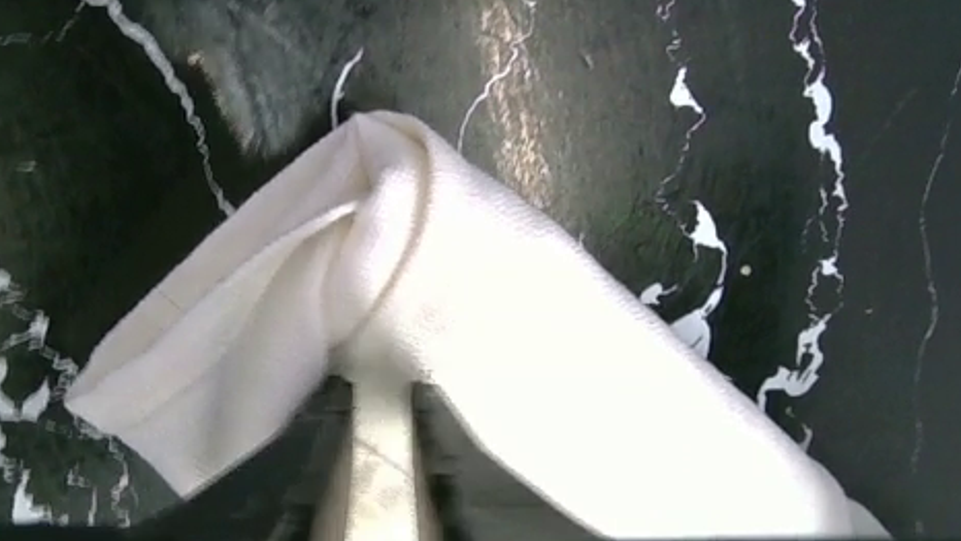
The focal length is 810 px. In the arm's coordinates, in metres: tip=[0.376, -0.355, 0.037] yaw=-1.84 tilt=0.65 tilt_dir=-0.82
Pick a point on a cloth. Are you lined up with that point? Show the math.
Cloth: pixel (382, 261)
Where the gripper would land, going straight down: (365, 384)
Offset right in the image ~ 0.003 m
Offset up in the image ~ 0.025 m
Image right, in the arm's axes = (cos(yaw), sin(yaw)) = (cos(-1.84), sin(-1.84)) = (-0.266, -0.964)
Image up, in the arm's axes = (-sin(yaw), cos(yaw)) = (0.964, -0.266)
Move = offset right * image right + offset up * image up = 0.003 * (-0.266, -0.964) + 0.025 * (0.964, -0.266) = (0.023, -0.010) m
Target = tip + move = (0.376, -0.355) + (0.023, -0.010) = (0.399, -0.365) m
Distance to move = sqrt(0.023**2 + (-0.010)**2) = 0.025 m
Lined up (within 0.02 m)? 0.025 >= 0.02, so no
